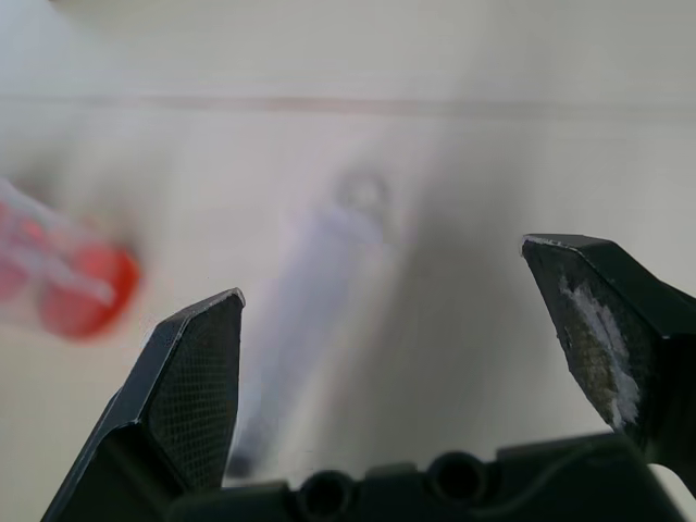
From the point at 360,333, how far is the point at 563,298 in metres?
0.123

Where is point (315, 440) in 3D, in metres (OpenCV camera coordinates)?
(-0.011, 0.076, 0.180)

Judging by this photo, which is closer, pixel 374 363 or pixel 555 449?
pixel 555 449

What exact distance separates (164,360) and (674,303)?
0.077 metres

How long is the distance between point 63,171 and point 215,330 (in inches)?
11.66

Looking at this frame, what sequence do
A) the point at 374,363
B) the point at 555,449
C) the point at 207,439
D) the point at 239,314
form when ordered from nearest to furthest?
the point at 555,449, the point at 207,439, the point at 239,314, the point at 374,363

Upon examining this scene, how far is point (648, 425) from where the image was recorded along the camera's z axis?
6.3 cm

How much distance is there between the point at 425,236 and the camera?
0.710 ft

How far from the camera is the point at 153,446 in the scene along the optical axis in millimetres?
62

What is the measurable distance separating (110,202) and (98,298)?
0.073 meters

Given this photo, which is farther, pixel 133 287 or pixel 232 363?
pixel 133 287

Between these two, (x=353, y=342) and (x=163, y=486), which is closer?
(x=163, y=486)

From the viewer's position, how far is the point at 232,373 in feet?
0.298

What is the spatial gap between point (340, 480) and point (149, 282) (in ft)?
0.715

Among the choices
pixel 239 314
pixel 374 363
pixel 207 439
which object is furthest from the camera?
pixel 374 363

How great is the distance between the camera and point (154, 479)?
6.4 centimetres

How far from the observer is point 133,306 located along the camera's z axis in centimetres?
23.9

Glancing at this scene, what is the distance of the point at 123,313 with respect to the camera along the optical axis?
0.779ft

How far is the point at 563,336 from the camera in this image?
8.7 cm

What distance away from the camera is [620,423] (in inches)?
2.72

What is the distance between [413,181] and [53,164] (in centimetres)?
26.9

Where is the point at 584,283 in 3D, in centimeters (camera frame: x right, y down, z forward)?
(4.3, 0.4, 7.5)

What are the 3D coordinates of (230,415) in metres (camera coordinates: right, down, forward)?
(-0.022, 0.031, 0.085)
